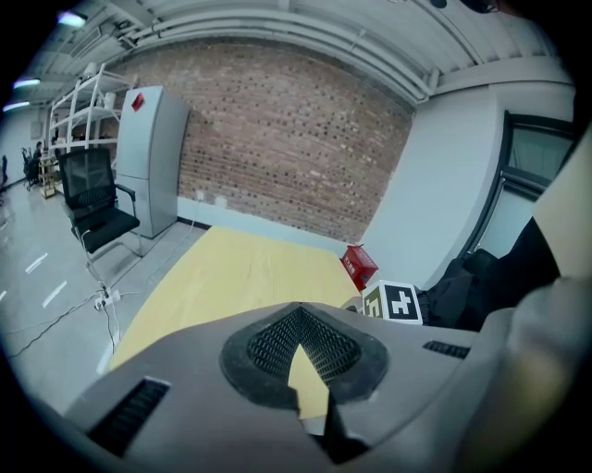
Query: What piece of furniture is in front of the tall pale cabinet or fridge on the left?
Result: A black chair
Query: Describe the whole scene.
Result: A gripper with dark textured fingers is held over a light yellow table in a large room with a brick wall. A red object and a white cube with black markings are near the far right part of the table. On the left are a black chair, a tall pale cabinet or fridge and white shelves on a gray floor.
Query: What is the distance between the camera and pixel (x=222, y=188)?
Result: Somewhere near 1.47 m.
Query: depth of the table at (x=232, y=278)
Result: The depth is 0.36 m.
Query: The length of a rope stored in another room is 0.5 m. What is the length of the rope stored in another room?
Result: 0.5 m
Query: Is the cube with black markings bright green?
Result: No, it is white.
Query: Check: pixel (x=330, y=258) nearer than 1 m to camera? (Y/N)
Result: Y
